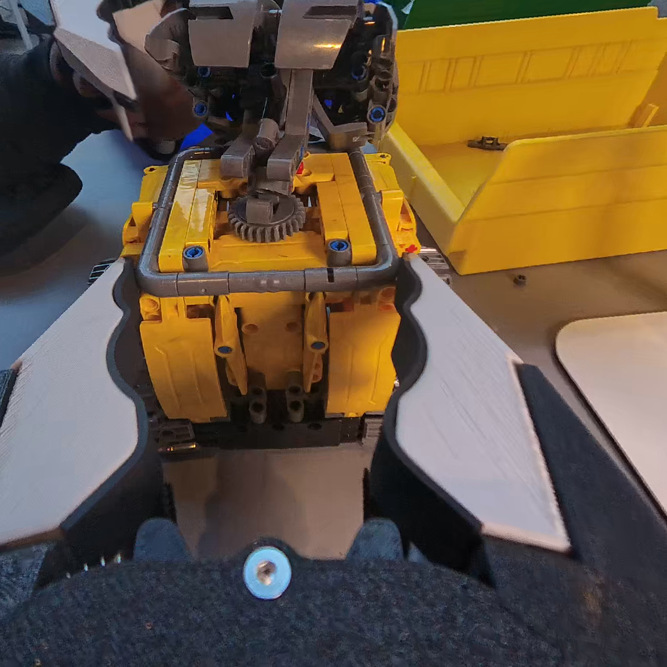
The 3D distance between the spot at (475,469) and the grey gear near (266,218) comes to 3.8 in.
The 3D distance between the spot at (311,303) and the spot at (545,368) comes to 6.9 in.
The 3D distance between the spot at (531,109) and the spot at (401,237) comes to 14.6 in.
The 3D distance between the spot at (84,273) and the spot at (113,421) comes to 10.6 in.
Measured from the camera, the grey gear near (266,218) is 5.4 in away.
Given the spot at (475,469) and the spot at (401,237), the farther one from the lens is the spot at (401,237).
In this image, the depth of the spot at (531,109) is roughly 16.9 in.
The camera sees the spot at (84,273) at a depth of 11.4 in.
